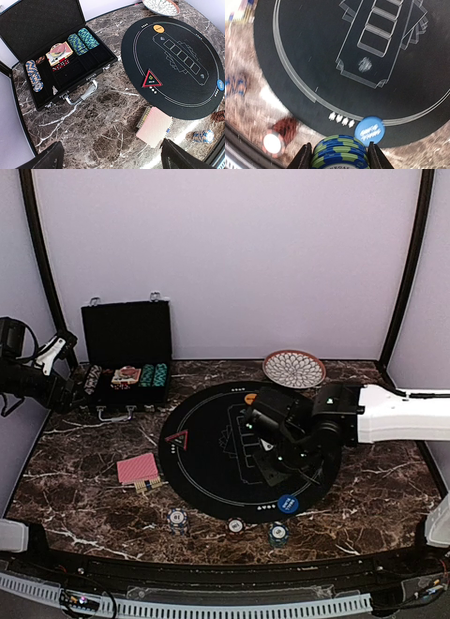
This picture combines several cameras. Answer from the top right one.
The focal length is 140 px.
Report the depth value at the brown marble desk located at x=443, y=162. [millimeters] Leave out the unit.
223
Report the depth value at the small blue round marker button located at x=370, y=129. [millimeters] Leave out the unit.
216
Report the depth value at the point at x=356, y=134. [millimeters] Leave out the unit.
216
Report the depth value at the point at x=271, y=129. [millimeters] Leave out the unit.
174
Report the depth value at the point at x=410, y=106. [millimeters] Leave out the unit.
217
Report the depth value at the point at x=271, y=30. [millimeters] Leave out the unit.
216
